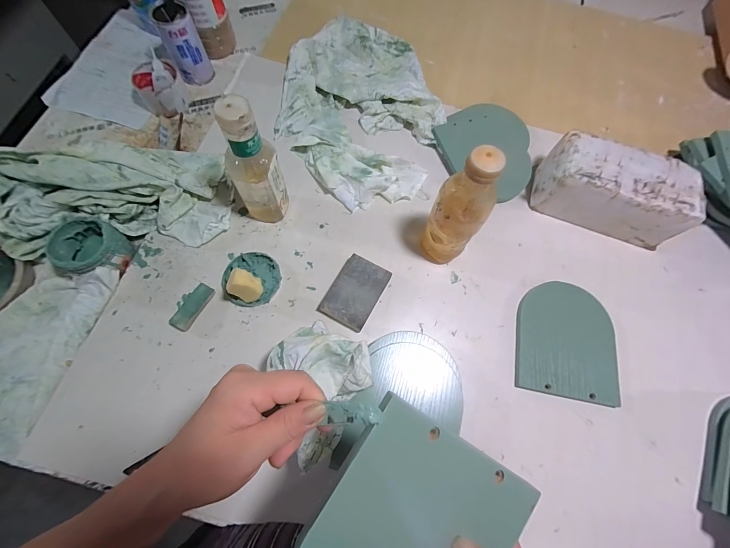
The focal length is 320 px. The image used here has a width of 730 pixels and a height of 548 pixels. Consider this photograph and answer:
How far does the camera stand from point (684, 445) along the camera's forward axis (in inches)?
17.73

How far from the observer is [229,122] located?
0.345 metres

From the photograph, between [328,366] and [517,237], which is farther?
[517,237]

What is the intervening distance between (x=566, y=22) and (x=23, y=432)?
1250 mm

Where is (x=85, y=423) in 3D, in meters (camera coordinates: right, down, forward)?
(-0.361, 0.193, 0.415)

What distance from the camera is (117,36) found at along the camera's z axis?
2.203 ft

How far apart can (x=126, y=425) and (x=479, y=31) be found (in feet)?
3.258

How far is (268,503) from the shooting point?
1.313 ft

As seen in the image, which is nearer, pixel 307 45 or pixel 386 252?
pixel 386 252

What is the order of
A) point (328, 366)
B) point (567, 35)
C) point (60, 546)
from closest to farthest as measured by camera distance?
point (60, 546), point (328, 366), point (567, 35)

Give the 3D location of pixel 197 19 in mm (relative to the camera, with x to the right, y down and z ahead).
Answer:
(-309, -468, 592)

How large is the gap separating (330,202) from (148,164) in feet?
0.893

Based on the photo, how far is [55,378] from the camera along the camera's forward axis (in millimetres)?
429

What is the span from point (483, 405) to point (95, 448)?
1.731ft

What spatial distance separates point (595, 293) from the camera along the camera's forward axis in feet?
1.684

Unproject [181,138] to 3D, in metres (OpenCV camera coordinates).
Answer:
(-0.334, -0.248, 0.586)

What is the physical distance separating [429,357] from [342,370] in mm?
128

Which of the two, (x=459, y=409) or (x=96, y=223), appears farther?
(x=96, y=223)

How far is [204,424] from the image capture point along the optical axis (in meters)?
0.200

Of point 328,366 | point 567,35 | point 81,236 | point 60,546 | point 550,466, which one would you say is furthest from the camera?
point 567,35

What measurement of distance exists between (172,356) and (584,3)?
1.200m

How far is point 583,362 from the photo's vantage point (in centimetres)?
47.1

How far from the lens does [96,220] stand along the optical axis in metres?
0.452
